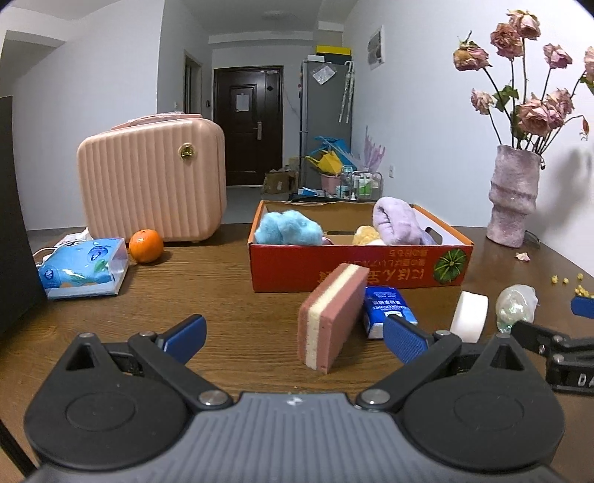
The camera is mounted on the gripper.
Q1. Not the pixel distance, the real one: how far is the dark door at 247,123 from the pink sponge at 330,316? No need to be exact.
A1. roughly 4.71 m

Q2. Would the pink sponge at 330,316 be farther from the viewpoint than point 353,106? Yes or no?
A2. no

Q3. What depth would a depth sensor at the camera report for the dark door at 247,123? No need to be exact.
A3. roughly 4.31 m

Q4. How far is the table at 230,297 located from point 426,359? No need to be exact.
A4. roughly 0.31 m

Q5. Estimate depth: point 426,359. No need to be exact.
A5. roughly 0.08 m

